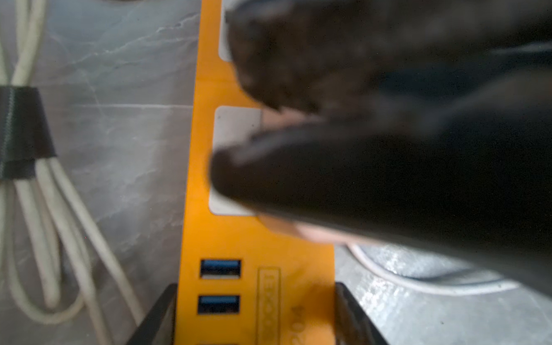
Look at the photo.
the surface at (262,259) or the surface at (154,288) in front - The surface at (262,259).
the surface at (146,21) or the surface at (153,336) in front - The surface at (153,336).
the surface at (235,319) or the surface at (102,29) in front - The surface at (235,319).
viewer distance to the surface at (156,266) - 4.4 inches.
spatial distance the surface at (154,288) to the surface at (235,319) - 1.7 inches.
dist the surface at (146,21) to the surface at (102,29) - 0.8 inches.
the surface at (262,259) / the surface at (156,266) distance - 2.0 inches.
